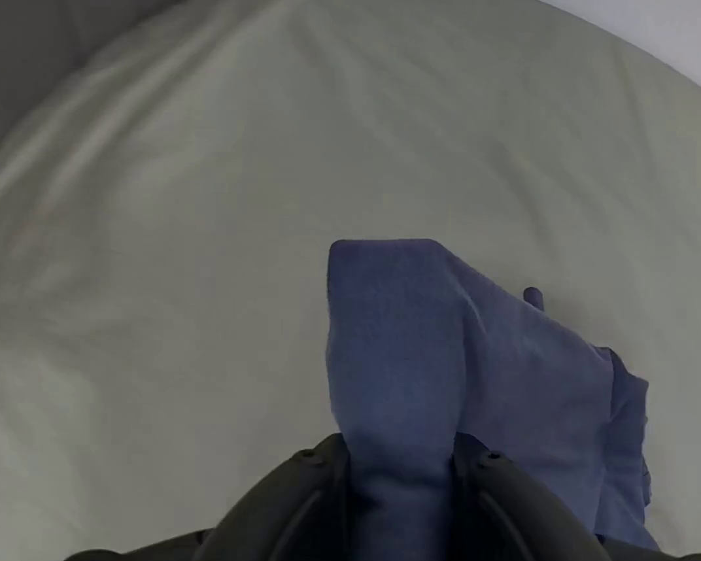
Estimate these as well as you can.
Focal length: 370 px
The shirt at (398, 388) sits 106 mm from the camera.
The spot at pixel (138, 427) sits 182 mm from the camera.
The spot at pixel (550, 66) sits 432 mm from the camera.
